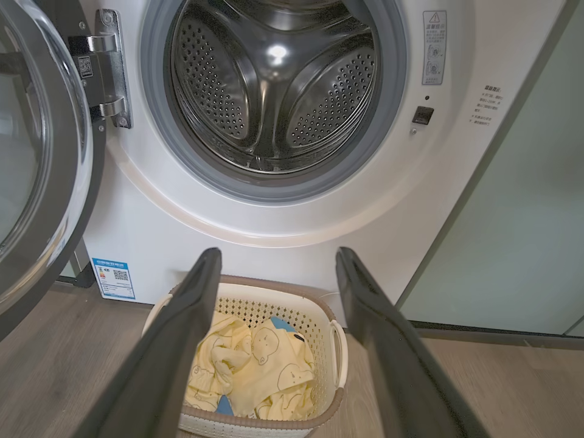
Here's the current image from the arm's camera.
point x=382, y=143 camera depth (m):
0.41
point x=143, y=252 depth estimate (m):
0.52
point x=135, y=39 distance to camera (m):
0.33
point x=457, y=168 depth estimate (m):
0.41
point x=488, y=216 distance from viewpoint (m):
0.46
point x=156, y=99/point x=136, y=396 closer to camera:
point x=136, y=396
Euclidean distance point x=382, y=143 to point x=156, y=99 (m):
0.30
